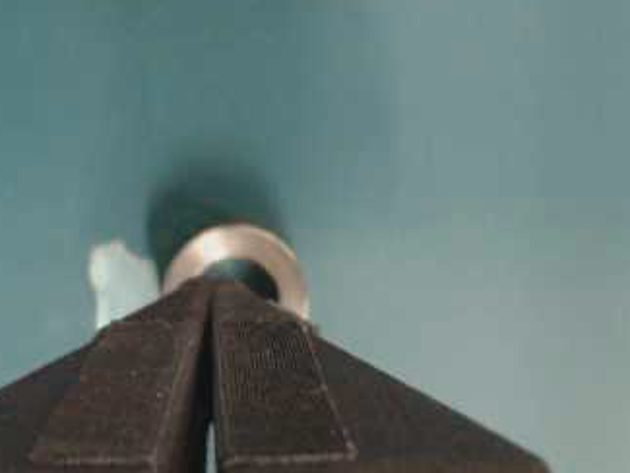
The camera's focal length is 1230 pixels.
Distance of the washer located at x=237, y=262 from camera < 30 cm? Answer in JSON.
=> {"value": true}
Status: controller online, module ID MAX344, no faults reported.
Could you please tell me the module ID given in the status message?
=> MAX344
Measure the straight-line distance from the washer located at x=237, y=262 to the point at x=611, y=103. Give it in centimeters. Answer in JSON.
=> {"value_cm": 7.4}
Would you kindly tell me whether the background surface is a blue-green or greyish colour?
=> Yes, the background is a blue-green to greyish colour.
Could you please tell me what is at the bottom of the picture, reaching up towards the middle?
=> Those are the dark, textured fingers of a gripper.
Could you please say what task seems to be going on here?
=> Handling or reaching for a ring-shaped object
